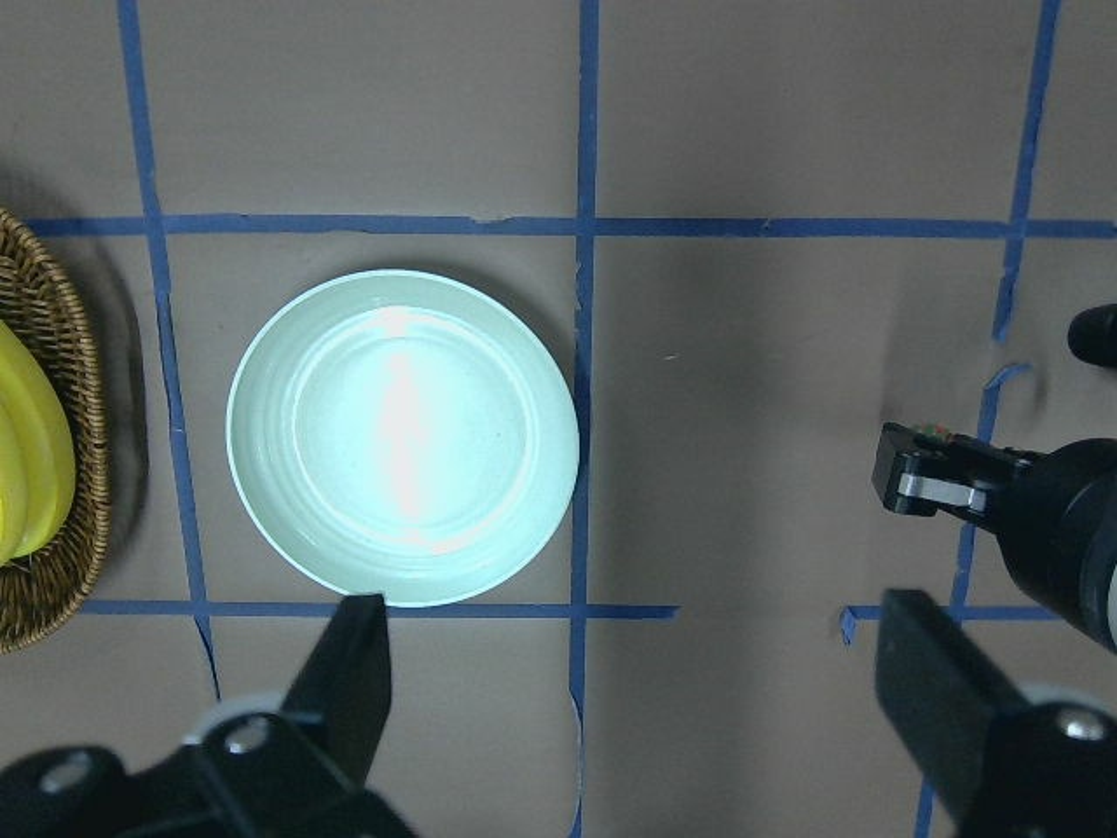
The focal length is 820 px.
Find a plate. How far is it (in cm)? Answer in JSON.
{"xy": [402, 428], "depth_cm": 47.4}
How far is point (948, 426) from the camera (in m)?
0.48
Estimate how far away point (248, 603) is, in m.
0.51
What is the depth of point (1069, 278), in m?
0.46
